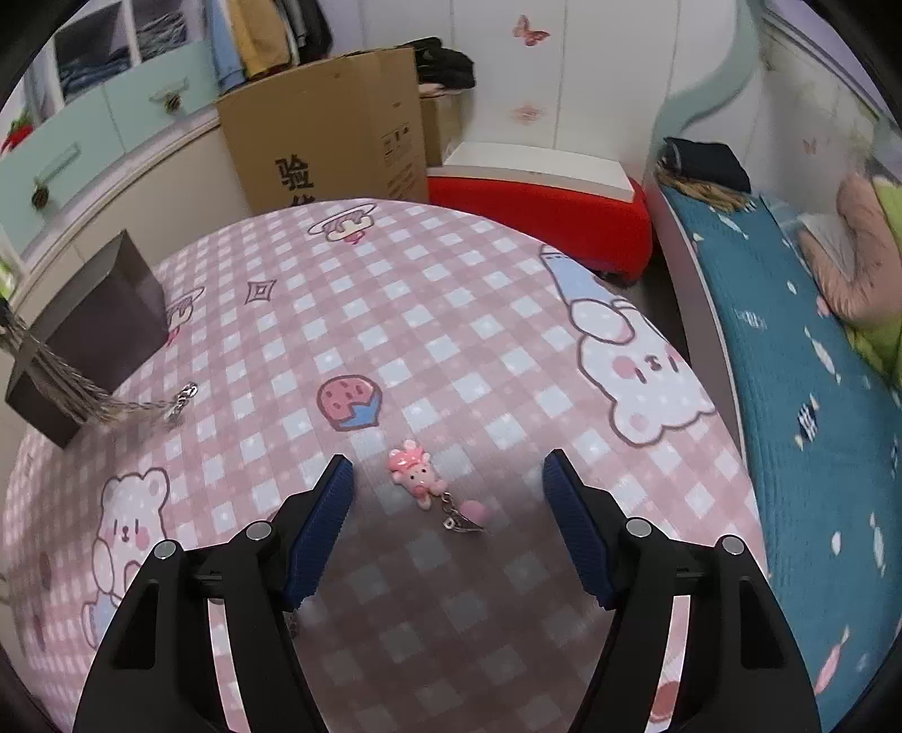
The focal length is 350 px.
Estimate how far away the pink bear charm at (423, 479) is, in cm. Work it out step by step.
Actual size ≈ 2.5 cm
Edges: (392, 449), (440, 496)
Size in pixels = √((440 - 392)² + (496 - 449)²) = 67 px
Distance from the camera = focal length · actual size / size in pixels = 350 · 2.5 / 67 = 13.1 cm
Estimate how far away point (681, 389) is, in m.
0.135
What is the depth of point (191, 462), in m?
0.130
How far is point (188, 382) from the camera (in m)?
0.158
